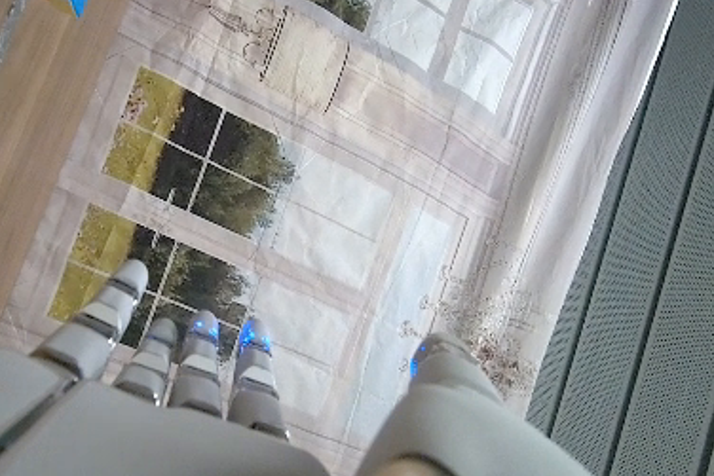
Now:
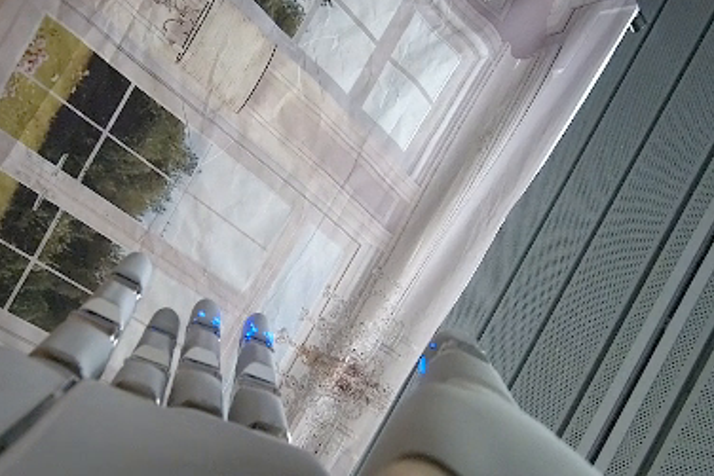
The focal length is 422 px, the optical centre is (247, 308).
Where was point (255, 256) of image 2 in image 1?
[366, 251]
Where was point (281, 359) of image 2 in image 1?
[410, 353]
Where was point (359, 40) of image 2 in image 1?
[428, 18]
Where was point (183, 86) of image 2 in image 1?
[270, 101]
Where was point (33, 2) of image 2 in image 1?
[128, 58]
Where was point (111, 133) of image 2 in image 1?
[211, 160]
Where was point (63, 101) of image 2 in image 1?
[165, 140]
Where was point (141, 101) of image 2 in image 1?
[233, 124]
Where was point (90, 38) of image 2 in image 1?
[181, 78]
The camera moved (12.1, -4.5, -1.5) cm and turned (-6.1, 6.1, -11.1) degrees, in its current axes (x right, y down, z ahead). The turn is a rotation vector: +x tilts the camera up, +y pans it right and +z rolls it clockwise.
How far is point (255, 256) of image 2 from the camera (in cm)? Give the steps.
In image 1: (366, 251)
Lens distortion: small
Without the rotation = (366, 251) rotated by (6.1, -6.1, 11.1) degrees = (333, 226)
Disparity in x = 333 - 255 = 78 px
Pixels from centre = 333 - 247 = 86 px
Depth = (focal length * move right - pixels from centre * move ahead) / disparity = (422 * 12.1 - 86 * (-1.5)) / 78 = (5106.2 - (-129)) / 78 = 5235.2 / 78 = 67.1 cm
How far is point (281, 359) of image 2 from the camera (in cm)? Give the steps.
In image 1: (410, 353)
Lens distortion: small
Without the rotation = (410, 353) rotated by (6.1, -6.1, 11.1) degrees = (352, 332)
Disparity in x = 352 - 281 = 71 px
Pixels from centre = 352 - 247 = 105 px
Depth = (focal length * move right - pixels from centre * move ahead) / disparity = (422 * 12.1 - 105 * (-1.5)) / 71 = (5106.2 - (-157.5)) / 71 = 5263.7 / 71 = 74.1 cm
